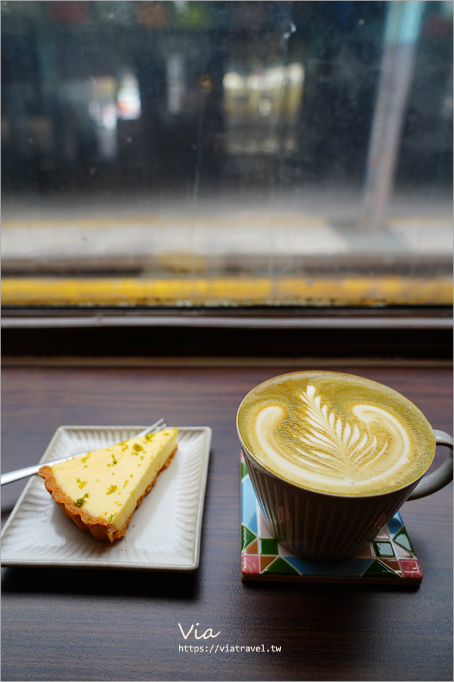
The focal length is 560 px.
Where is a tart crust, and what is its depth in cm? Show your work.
Pixel: (83, 516)
Opposite edges: (57, 504), (136, 508)
Size in the image = √((136 - 57)² + (508 - 504)²) = 79 px
Actual size ≈ 4.2 cm
Distance from the camera = focal length × actual size / size in the image = 560 × 4.2 / 79 = 29.8 cm
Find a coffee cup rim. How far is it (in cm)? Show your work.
Pixel: (324, 492)
Opposite edges: (235, 423), (432, 458)
Size in the image = √((432 - 235)² + (458 - 423)²) = 200 px
Actual size ≈ 9.2 cm
Distance from the camera = focal length × actual size / size in the image = 560 × 9.2 / 200 = 25.8 cm
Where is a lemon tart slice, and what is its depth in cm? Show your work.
Pixel: (110, 481)
Opposite edges: (63, 508), (176, 442)
Size in the image = √((176 - 63)² + (508 - 442)²) = 131 px
Actual size ≈ 7.5 cm
Distance from the camera = focal length × actual size / size in the image = 560 × 7.5 / 131 = 32.1 cm
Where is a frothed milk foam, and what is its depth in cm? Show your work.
Pixel: (335, 433)
Opposite edges: (238, 414), (434, 452)
Size in the image = √((434 - 238)² + (452 - 414)²) = 200 px
Actual size ≈ 10.3 cm
Distance from the camera = focal length × actual size / size in the image = 560 × 10.3 / 200 = 28.8 cm
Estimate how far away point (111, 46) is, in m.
0.425
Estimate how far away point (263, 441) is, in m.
0.280
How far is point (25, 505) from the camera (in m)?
0.314
